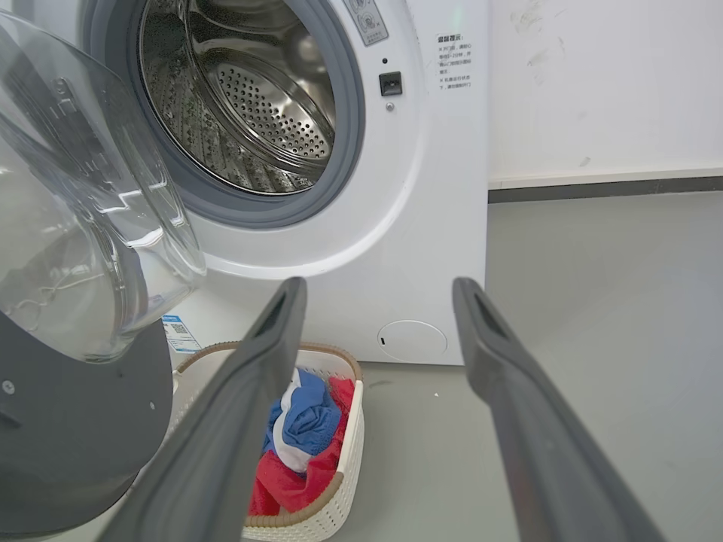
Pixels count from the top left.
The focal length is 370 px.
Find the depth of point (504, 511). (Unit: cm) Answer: Around 46.8 cm.
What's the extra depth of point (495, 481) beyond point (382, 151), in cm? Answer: About 7.9 cm further away.
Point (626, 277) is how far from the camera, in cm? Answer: I'd estimate 75.7 cm.
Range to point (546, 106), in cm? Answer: That's 87.0 cm.
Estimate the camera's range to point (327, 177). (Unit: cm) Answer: About 46.3 cm.
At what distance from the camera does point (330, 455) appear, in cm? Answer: Its depth is about 46.3 cm.
